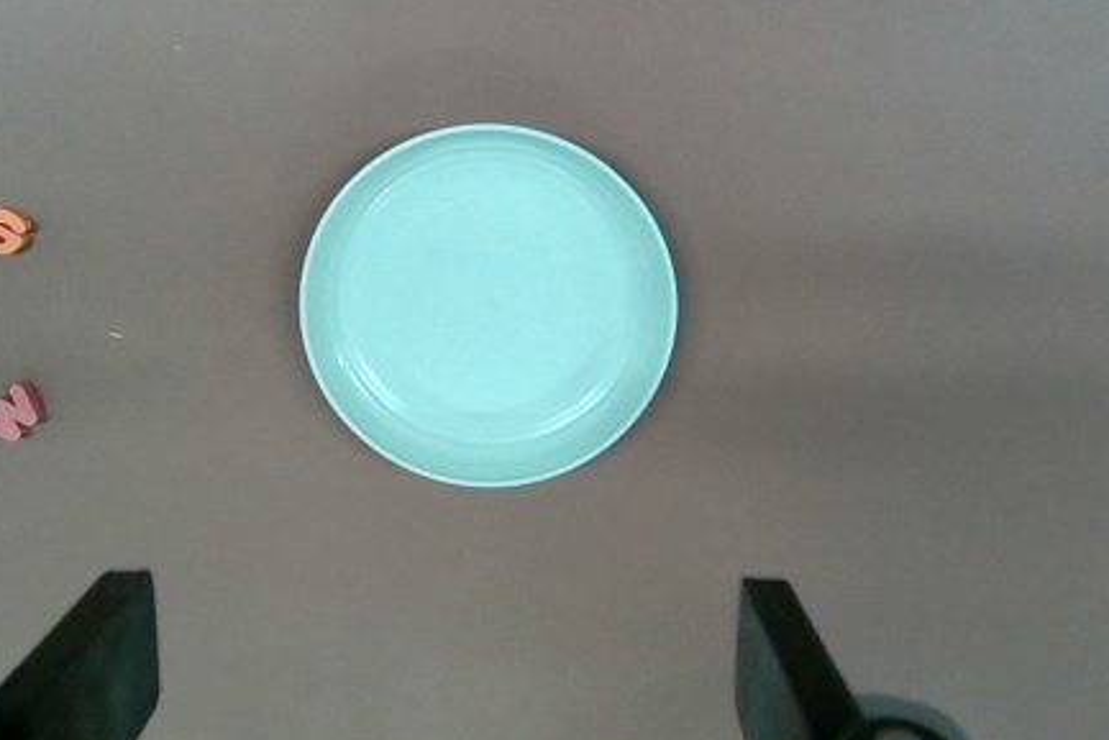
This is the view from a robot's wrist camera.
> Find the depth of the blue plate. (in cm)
It's about 54.1 cm away.
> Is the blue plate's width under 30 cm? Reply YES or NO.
YES
